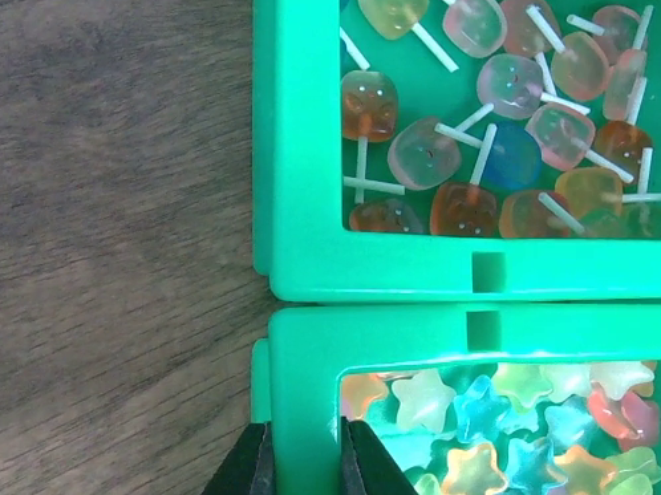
1. Is the green bin located at 300,378 more than 4.5 inches from where the picture was taken? Reply YES or NO.
NO
2. Is point 562,353 less than 9 inches from the camera? Reply YES or NO.
YES
3. Which object, point 339,332 or point 651,491, has more distance to the camera?
point 651,491
4. Of point 190,93 and point 409,260, which has the smaller depth?
point 409,260
